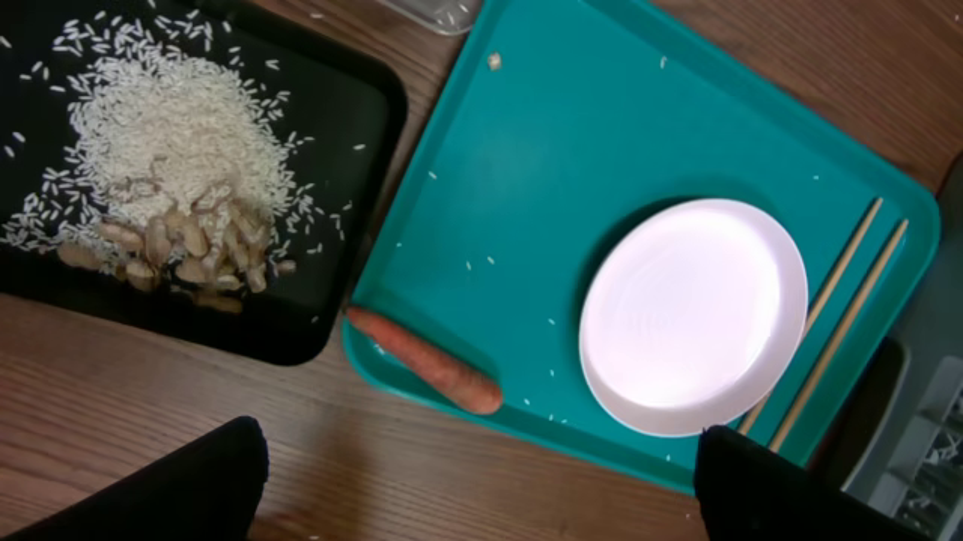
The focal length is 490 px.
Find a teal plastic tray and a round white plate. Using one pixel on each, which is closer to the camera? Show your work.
Teal plastic tray: pixel (580, 137), depth: about 32.7 cm
Round white plate: pixel (694, 310), depth: about 37.5 cm
Comparison: 32.7 < 37.5
Closer: teal plastic tray
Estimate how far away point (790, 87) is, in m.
0.351
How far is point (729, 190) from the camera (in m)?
0.358
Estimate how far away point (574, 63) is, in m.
0.315
